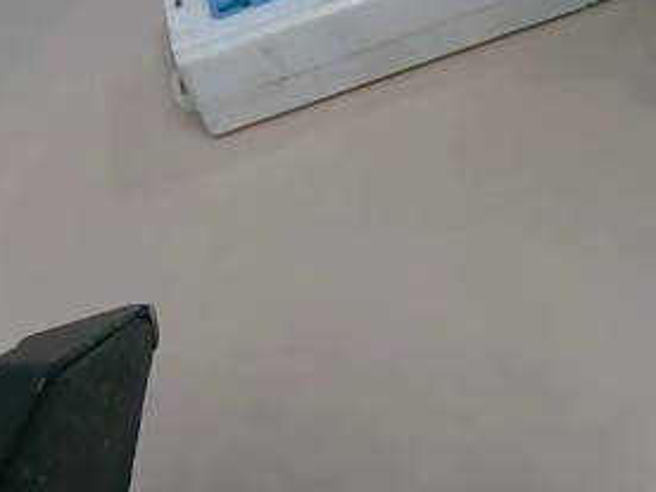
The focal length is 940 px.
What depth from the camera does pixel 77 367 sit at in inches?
3.21

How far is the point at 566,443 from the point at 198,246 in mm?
125

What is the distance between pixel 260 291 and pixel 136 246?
1.85 inches

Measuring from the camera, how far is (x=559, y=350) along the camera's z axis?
0.230m

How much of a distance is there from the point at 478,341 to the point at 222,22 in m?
0.128

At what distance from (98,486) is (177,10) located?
9.39 inches

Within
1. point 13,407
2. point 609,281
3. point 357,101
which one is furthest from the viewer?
point 357,101

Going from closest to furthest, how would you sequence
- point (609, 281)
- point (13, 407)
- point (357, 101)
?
point (13, 407)
point (609, 281)
point (357, 101)

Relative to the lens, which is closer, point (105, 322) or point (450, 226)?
point (105, 322)

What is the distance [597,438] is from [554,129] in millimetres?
102

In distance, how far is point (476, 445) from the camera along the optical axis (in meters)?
0.219

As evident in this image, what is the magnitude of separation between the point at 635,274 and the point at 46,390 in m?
0.191

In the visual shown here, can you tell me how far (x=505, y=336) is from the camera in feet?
0.777

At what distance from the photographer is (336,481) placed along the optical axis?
223 mm

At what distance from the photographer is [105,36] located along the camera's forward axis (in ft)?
1.183

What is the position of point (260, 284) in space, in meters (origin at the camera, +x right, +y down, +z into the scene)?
(-0.019, 0.011, 0.268)

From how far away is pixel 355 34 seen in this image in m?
0.291

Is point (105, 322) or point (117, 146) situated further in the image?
point (117, 146)

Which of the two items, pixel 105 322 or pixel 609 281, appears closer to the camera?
pixel 105 322

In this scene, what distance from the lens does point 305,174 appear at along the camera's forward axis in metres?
0.290

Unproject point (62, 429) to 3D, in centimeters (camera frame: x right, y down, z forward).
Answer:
(-2.1, 1.5, 7.7)

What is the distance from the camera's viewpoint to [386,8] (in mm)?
286

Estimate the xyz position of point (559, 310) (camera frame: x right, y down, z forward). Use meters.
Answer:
(0.059, 0.016, 0.237)
